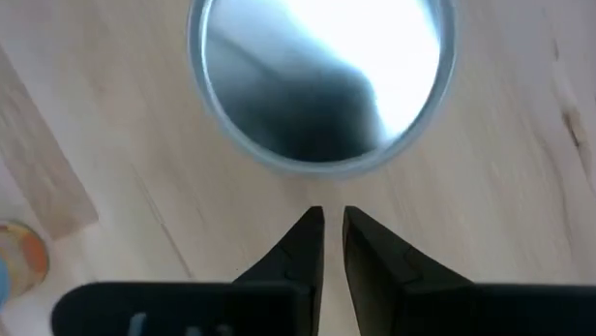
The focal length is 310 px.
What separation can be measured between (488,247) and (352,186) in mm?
112

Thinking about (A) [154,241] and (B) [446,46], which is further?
(A) [154,241]

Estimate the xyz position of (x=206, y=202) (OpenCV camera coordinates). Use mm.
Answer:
(-69, 26, 239)

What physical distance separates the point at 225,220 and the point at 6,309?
202mm

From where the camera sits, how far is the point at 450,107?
0.708ft

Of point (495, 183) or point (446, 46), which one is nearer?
point (446, 46)

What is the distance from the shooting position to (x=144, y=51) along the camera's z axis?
0.223m

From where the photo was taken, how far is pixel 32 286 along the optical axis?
9.47 inches

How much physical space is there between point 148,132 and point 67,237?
0.110 metres

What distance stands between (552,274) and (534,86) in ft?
0.464

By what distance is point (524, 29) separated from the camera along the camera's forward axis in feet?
0.678

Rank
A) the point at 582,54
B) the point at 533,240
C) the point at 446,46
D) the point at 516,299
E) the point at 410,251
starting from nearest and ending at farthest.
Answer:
1. the point at 516,299
2. the point at 410,251
3. the point at 446,46
4. the point at 582,54
5. the point at 533,240

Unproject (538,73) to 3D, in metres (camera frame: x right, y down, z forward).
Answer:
(0.165, -0.065, 0.211)

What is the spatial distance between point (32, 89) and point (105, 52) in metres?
0.063

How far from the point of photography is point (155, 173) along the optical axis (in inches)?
9.34

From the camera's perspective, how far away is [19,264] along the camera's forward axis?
0.754 feet

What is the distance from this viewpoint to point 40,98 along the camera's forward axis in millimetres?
232

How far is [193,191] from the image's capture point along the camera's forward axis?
238mm

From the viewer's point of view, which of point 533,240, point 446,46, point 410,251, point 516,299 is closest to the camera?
point 516,299

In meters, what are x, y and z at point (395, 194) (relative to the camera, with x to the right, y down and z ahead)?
(0.071, 0.019, 0.229)

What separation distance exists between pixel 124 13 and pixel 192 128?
0.091 meters

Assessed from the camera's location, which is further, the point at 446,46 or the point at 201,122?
the point at 201,122

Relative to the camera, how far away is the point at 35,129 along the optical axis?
0.236m
